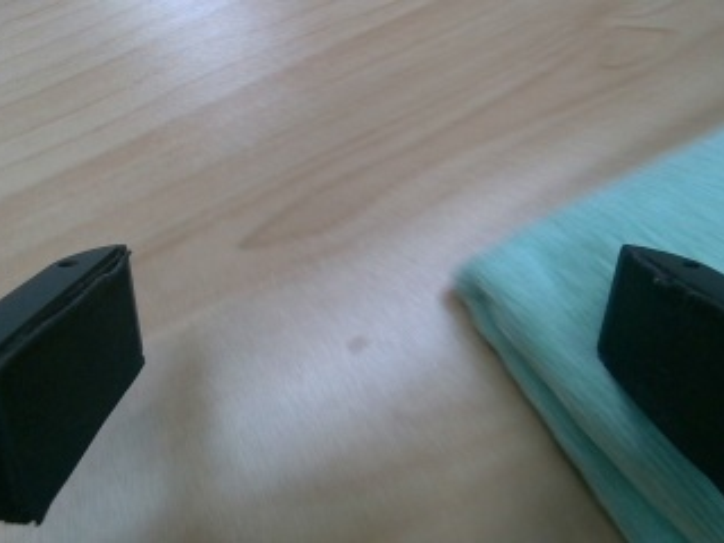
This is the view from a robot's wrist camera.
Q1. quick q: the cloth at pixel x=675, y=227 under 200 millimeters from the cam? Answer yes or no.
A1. yes

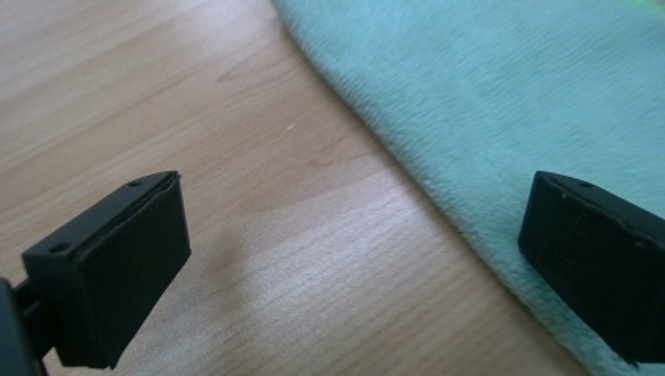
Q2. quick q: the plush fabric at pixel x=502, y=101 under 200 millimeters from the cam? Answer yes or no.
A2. yes

